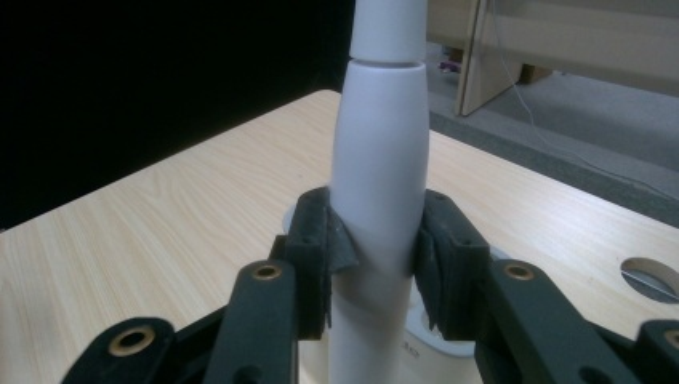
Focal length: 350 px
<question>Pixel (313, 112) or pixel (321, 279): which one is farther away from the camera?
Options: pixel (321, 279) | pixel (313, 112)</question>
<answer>pixel (313, 112)</answer>
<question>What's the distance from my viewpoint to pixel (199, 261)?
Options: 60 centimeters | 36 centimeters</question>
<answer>36 centimeters</answer>
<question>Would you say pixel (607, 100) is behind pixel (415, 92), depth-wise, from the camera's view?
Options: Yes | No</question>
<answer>Yes</answer>
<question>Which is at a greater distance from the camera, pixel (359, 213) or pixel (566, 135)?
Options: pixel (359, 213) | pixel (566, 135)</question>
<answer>pixel (566, 135)</answer>
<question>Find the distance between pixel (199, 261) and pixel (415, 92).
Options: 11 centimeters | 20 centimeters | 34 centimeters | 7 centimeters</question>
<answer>34 centimeters</answer>
